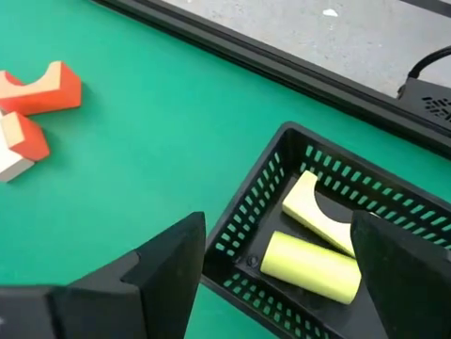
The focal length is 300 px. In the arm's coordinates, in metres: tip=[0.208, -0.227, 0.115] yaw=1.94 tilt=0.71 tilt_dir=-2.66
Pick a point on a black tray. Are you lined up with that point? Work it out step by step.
Black tray: pixel (256, 221)
Going straight down, the gripper lands at: (277, 249)
Error right in the picture: about -0.015 m
Error up in the picture: about 0.022 m
Picture right, in the arm's axes = (cos(yaw), sin(yaw)) = (cos(1.94), sin(1.94)) = (-0.361, 0.933)
Picture up, in the arm's axes = (-sin(yaw), cos(yaw)) = (-0.933, -0.361)
Move = error right * picture right + error up * picture up = -0.015 * (-0.361, 0.933) + 0.022 * (-0.933, -0.361) = (-0.015, -0.022) m
Goal = tip + move = (0.208, -0.227) + (-0.015, -0.022) = (0.193, -0.249) m
Distance to move = sqrt((-0.015)^2 + (-0.022)^2) = 0.027 m
Lined up (within 0.02 m)? 0.027 >= 0.02, so no
